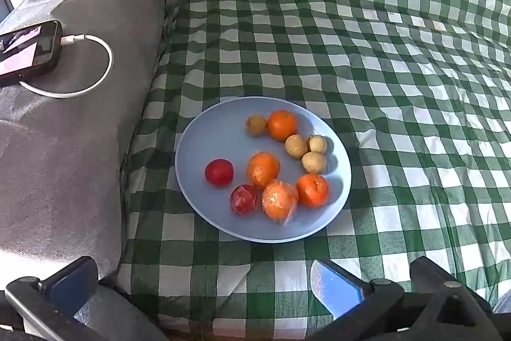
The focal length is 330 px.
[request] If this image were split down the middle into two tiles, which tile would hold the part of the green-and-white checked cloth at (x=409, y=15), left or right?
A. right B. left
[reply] A.
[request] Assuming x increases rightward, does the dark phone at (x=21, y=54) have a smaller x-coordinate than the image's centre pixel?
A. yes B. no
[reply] A.
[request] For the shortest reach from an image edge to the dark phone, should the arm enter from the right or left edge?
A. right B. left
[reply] B.
